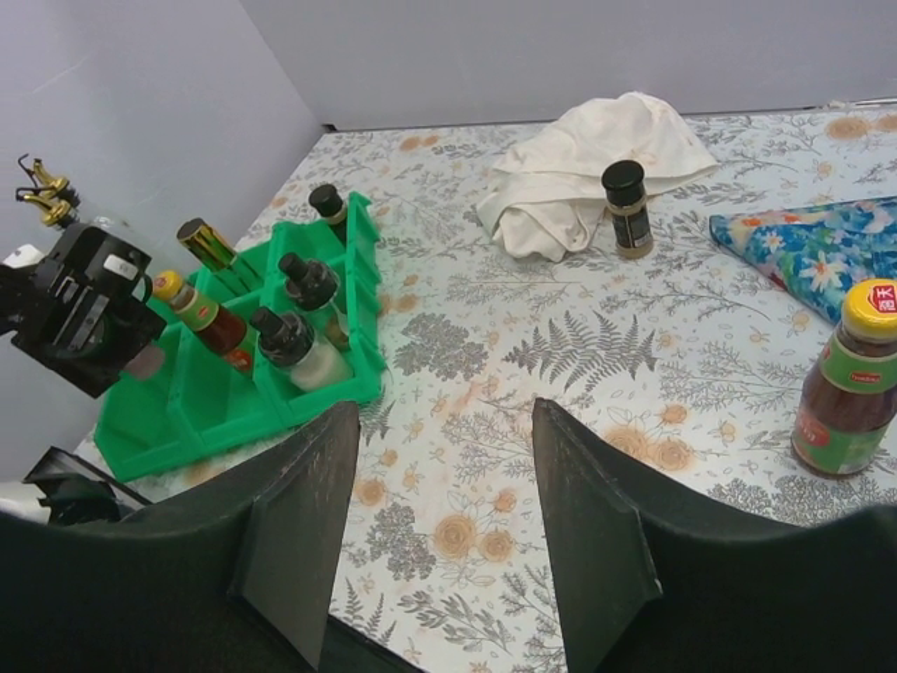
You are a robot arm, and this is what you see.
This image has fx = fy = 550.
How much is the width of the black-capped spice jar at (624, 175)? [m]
0.034
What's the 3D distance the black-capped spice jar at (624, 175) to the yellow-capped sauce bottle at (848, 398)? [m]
0.293
